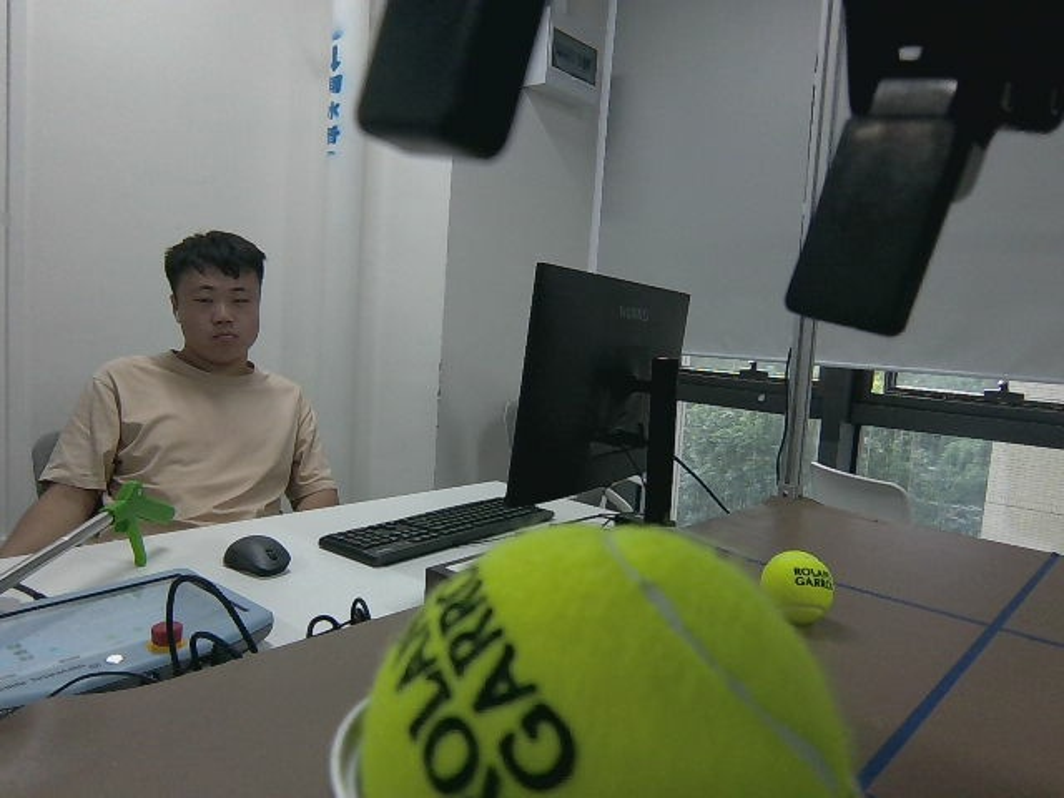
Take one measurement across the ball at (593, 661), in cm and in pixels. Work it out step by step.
Actual size ≈ 5.9 cm
Edge pixels: (383, 661), (815, 661)
Size in the image = 815 − 383 = 432 px
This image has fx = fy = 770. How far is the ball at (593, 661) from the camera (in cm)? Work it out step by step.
Depth = focal length × actual size / size in the image = 770 × 5.9 / 432 = 10.5 cm
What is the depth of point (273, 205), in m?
2.585
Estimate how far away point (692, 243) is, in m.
2.624
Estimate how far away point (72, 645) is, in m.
0.757
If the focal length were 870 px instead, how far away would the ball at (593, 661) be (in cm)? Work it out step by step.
Depth = focal length × actual size / size in the image = 870 × 5.9 / 432 = 11.9 cm
